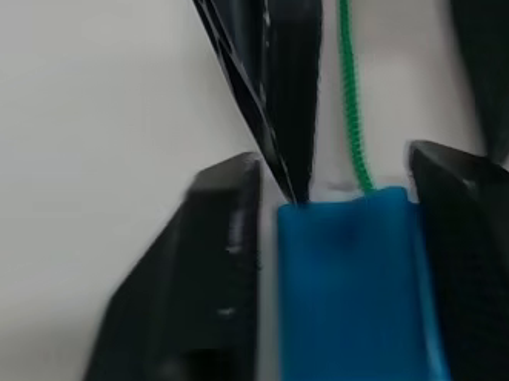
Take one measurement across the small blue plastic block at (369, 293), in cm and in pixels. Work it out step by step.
Actual size: about 2.3 cm
Edge pixels: (280, 309), (429, 284)
Apparent size = sqrt((429 - 280)^2 + (309 - 284)^2) = 151 px
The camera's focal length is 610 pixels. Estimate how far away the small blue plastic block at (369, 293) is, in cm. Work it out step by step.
Distance from the camera = focal length * actual size / apparent size = 610 * 2.3 / 151 = 9.3 cm
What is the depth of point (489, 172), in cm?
8.5
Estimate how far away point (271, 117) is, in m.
0.088
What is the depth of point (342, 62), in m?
0.120
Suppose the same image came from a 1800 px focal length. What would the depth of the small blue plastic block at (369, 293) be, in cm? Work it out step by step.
Distance from the camera = focal length * actual size / apparent size = 1800 * 2.3 / 151 = 27.4 cm
